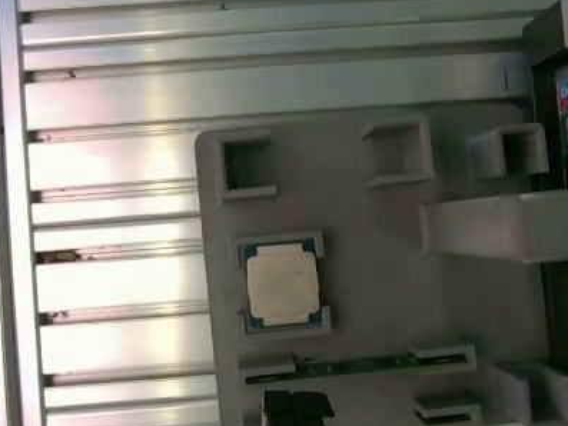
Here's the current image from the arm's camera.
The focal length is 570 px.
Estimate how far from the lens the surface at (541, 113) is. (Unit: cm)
Approximately 36.8 centimetres.

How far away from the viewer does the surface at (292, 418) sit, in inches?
5.4 inches from the camera.

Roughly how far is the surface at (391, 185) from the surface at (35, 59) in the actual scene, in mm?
About 246 millimetres, straight-line.

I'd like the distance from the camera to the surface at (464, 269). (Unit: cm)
It's roughly 37.3 centimetres from the lens.

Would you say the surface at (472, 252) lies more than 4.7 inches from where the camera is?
Yep

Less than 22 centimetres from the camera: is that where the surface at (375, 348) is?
Nope

